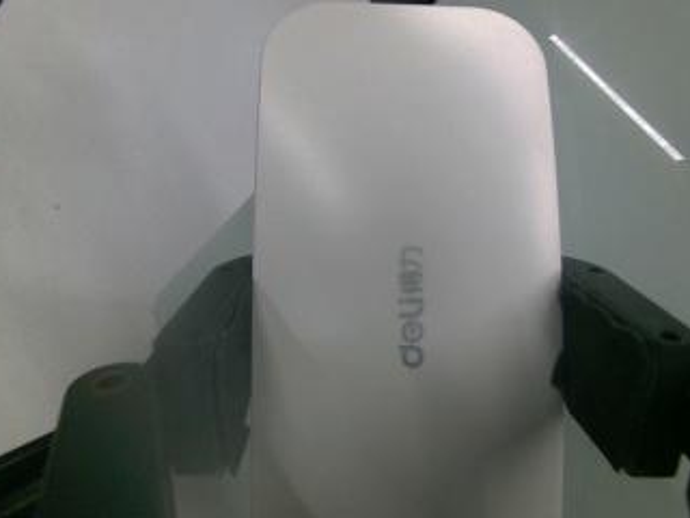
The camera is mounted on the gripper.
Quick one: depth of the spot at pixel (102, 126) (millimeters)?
Depth: 249 mm.
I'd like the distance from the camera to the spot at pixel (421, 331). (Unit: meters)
Approximately 0.083 m.
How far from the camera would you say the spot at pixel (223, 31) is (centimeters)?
Its depth is about 34.7 cm.
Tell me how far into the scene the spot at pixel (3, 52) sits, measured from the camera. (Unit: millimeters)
Close to 246 mm.
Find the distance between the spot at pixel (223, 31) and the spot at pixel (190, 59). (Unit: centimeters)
Best guess: 5.2 cm.
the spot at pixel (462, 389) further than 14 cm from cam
No.
